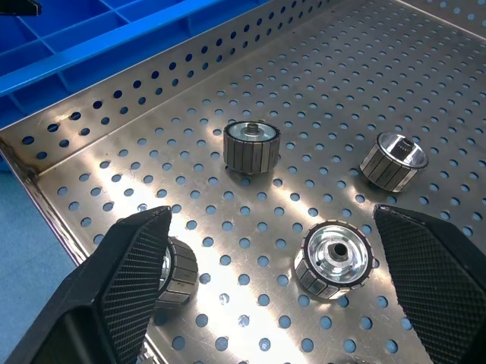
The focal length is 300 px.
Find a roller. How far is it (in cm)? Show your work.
Pixel: (334, 262)
Opposite edges: (317, 295), (351, 226)
Size in pixels = sqrt((351 - 317)^2 + (295 - 226)^2) = 77 px
Real size ≈ 4.3 cm
Distance = focal length * real size / size in pixels = 300 * 4.3 / 77 = 16.8 cm
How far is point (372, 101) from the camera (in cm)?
26.9
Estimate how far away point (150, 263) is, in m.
0.08
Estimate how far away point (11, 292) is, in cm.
16.0
